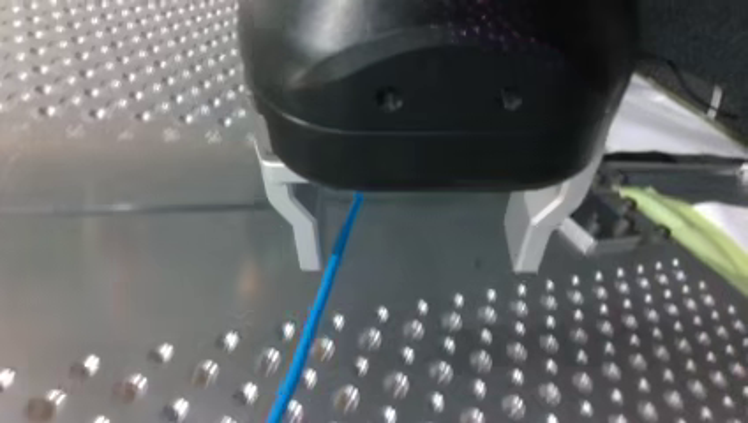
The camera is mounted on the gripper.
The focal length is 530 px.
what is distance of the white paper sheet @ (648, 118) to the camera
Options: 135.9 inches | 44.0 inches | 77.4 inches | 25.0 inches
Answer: 25.0 inches
